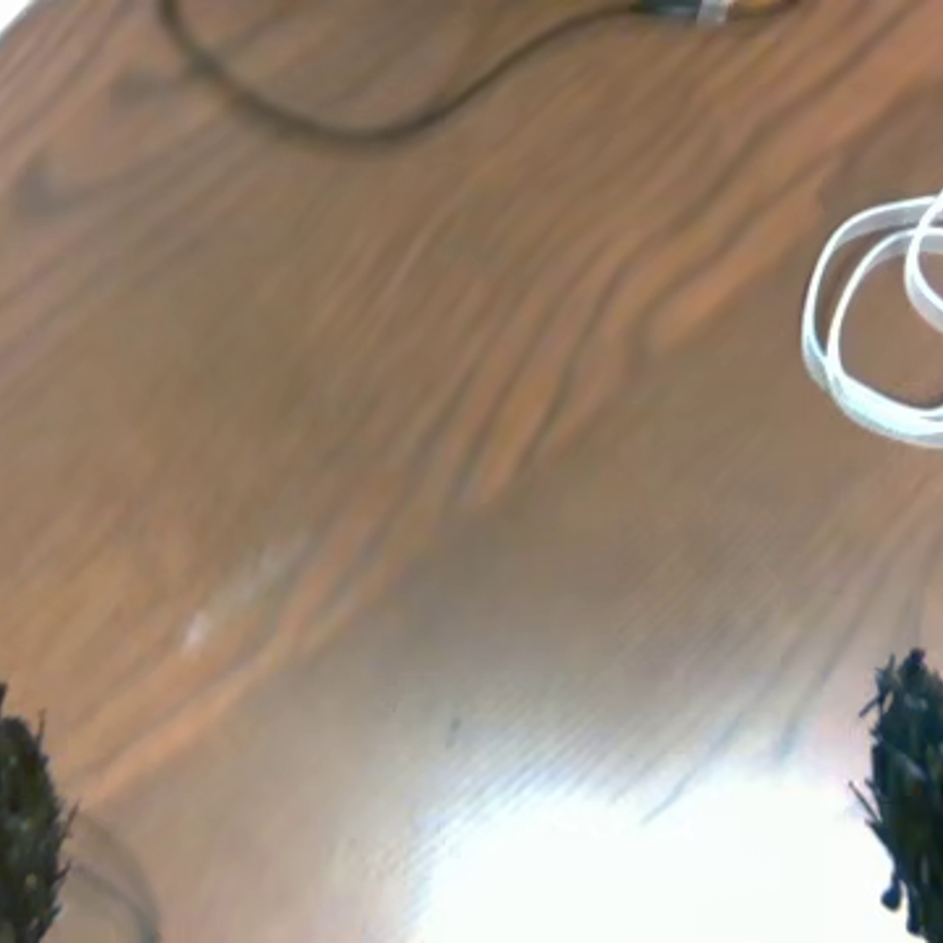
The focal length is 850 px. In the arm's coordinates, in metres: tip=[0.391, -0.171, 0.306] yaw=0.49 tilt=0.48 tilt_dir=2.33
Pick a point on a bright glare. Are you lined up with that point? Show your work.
Bright glare: at (750, 868)
Where the gripper would land: (531, 564)
Error right in the picture ≈ 0.102 m
Error up in the picture ≈ -0.140 m
Picture right, in the arm's axes = (cos(yaw), sin(yaw)) = (cos(0.49), sin(0.49)) = (0.882, 0.471)
Picture up, in the arm's axes = (-sin(yaw), cos(yaw)) = (-0.471, 0.882)
Move = error right · picture right + error up · picture up = 0.102 · (0.882, 0.471) + (-0.140) · (-0.471, 0.882) = (0.156, -0.075) m
Goal = tip + move = (0.391, -0.171) + (0.156, -0.075) = (0.547, -0.246) m
Distance to move = √(0.156² + (-0.075)²) = 0.173 m
Lined up (within 0.02 m)? 0.173 ≥ 0.02, so no
